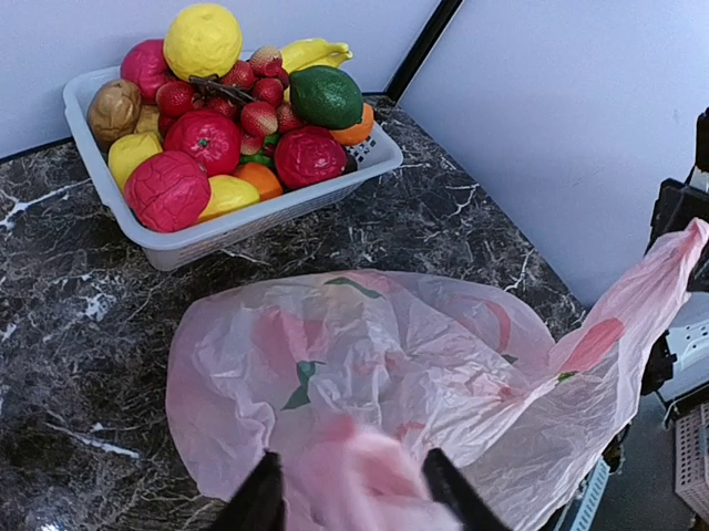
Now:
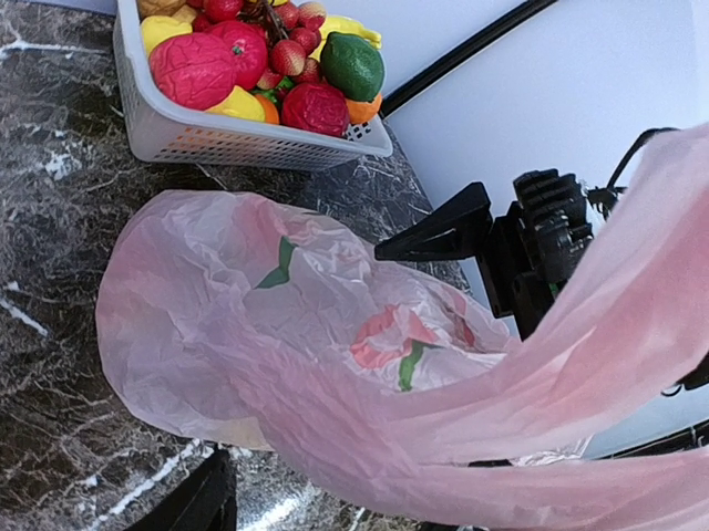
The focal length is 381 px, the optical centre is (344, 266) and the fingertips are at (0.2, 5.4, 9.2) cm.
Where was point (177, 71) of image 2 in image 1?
[150, 206]
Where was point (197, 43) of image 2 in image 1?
[157, 171]
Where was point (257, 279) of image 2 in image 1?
[283, 400]
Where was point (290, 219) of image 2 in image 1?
[309, 317]
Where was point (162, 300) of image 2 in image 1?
[211, 428]
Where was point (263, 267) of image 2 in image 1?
[286, 386]
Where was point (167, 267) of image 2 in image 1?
[207, 398]
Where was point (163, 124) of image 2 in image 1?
[162, 253]
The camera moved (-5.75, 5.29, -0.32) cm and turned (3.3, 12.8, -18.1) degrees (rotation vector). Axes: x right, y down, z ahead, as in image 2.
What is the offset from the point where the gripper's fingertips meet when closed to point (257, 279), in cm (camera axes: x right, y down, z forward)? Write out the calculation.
Match in image 1: (283, 400)
Lens distortion: small
Corrected for the turn = (283, 400) rotated by (-3.3, -12.8, 18.1) degrees = (142, 394)
Disparity in x = 142 − 257 = -115 px
Pixels from centre = 142 − 344 = -202 px
Depth = (focal length × move right − pixels from centre × move ahead) ÷ disparity = (381 × (-5.75) − (-202) × (-0.32)) ÷ (-115) = (-2190.75 − 64.64) ÷ (-115) = -2255.39 ÷ (-115) = 19.6 cm
Right of the camera = (x − centre x) × depth ÷ focal length = (257 − 344) × 19.6 ÷ 381 = -4.5 cm
Down from the camera = (y − centre y) × depth ÷ focal length = (279 − 266) × 19.6 ÷ 381 = 0.7 cm
From the fingertips = (right, down, depth) − fingertips = (-4.5, 0.7, 19.6) − (0.2, 5.4, 9.2) = (-4.7, -4.7, 10.4) cm
If I closed now, would that point be between the fingertips? no
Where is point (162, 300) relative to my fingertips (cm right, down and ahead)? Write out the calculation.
Match in image 1: (211, 428)
Lens distortion: large, but it mostly cancels out here
Corrected for the turn = (211, 428) rotated by (-3.3, -12.8, 18.1) degrees = (44, 405)
Disparity in x = 44 − 162 = -118 px
Pixels from centre = 44 − 344 = -300 px
Depth = (focal length × move right − pixels from centre × move ahead) ÷ disparity = (381 × (-5.75) − (-300) × (-0.32)) ÷ (-118) = (-2190.75 − 96) ÷ (-118) = -2286.75 ÷ (-118) = 19.4 cm
Right of the camera ≈ -10.1 cm
Down from the camera ≈ 1.9 cm
From the fingertips = (right, down, depth) − fingertips = (-10.1, 1.9, 19.4) − (0.2, 5.4, 9.2) = (-10.3, -3.5, 10.2) cm
If I closed now, would that point be between the fingertips? no
